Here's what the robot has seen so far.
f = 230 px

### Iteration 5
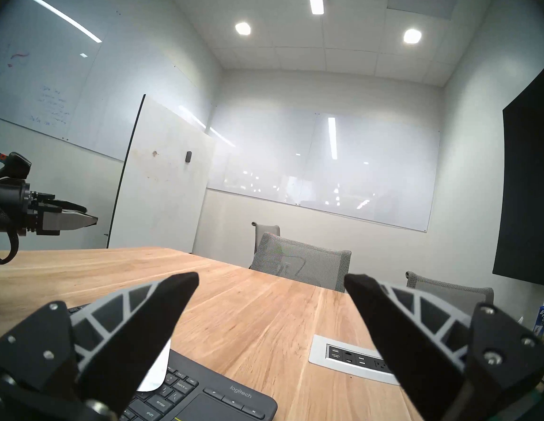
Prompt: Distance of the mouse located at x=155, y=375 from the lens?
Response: 0.22 meters

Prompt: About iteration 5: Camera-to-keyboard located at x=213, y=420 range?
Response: 0.20 meters


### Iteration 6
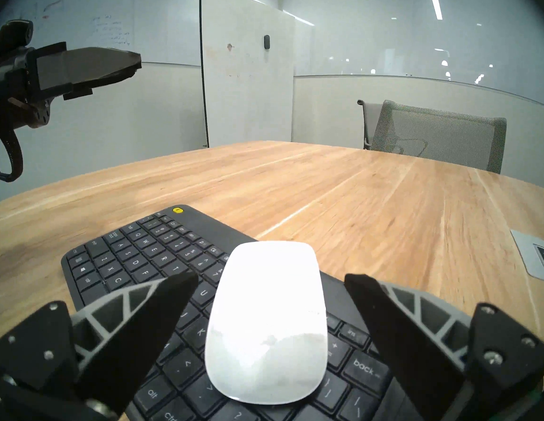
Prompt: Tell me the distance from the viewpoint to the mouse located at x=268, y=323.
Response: 0.10 meters

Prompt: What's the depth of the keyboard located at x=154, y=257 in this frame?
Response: 0.18 meters

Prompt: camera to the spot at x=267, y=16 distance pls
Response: 2.03 meters

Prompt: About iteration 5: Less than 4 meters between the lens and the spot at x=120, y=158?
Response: yes

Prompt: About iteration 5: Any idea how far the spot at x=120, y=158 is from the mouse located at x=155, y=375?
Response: 2.38 meters

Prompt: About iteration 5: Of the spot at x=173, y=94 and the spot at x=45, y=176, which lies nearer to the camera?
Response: the spot at x=45, y=176

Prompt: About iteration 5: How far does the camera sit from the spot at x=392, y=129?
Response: 2.67 meters

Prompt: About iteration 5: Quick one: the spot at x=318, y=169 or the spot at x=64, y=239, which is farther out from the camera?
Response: the spot at x=318, y=169

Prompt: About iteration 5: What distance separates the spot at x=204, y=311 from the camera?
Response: 0.50 meters

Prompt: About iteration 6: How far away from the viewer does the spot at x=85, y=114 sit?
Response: 1.38 meters

